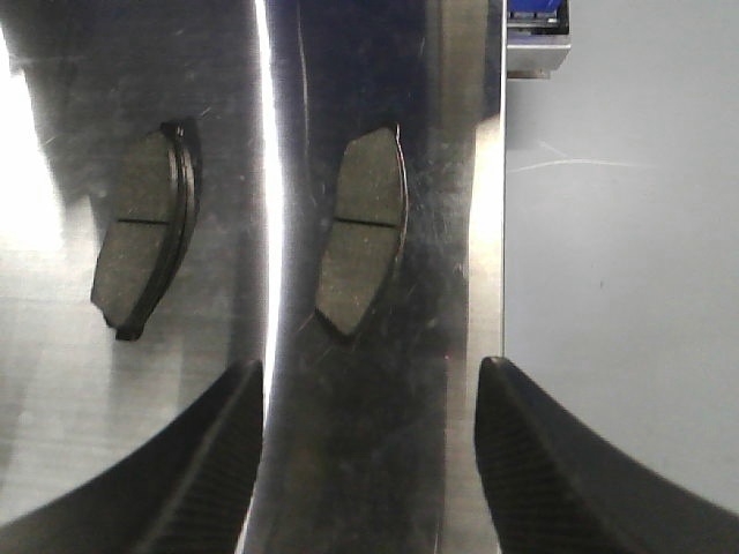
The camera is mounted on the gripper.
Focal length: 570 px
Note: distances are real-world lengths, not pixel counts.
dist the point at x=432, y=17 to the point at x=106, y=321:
0.224 m
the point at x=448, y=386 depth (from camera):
0.258 m
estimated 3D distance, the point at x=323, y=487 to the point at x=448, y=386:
0.073 m
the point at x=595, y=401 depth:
0.903 m
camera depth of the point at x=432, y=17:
0.292 m
